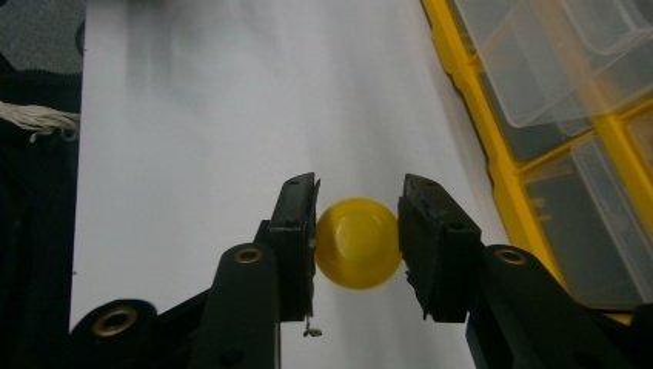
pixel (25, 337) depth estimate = 26.1 centimetres.
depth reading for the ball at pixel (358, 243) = 8.3 centimetres.
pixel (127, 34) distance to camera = 31.4 centimetres.
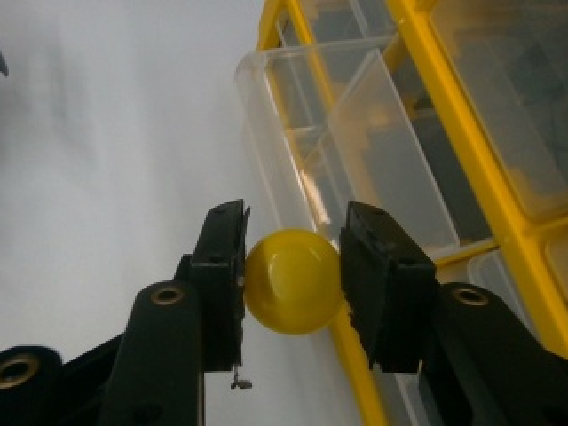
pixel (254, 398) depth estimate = 31.7 centimetres.
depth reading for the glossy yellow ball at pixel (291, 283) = 8.4 centimetres.
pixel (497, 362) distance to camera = 5.6 centimetres.
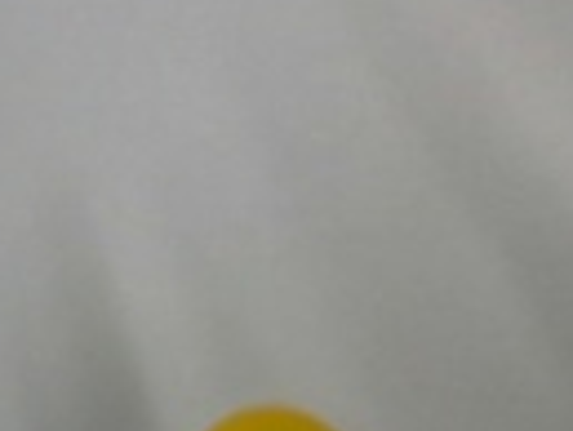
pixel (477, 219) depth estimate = 18.9 centimetres.
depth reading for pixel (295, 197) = 18.8 centimetres.
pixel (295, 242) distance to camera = 18.3 centimetres.
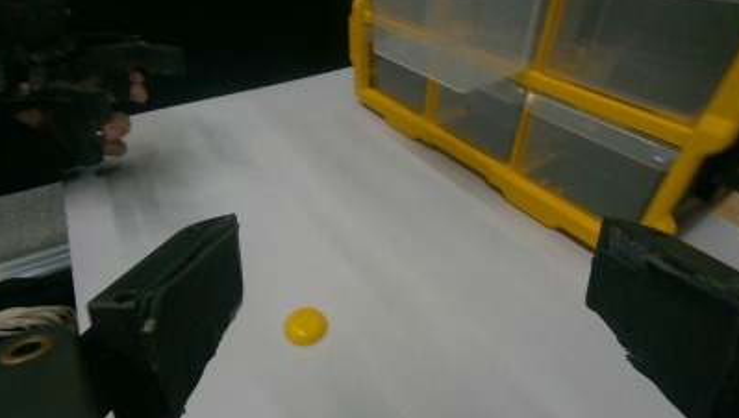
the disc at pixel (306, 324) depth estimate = 27.4 centimetres.
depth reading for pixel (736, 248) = 33.1 centimetres.
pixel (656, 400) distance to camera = 23.4 centimetres.
